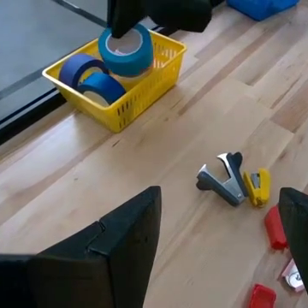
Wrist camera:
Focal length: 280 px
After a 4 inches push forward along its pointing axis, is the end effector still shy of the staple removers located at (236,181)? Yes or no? yes
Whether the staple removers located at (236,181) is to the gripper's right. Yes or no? yes
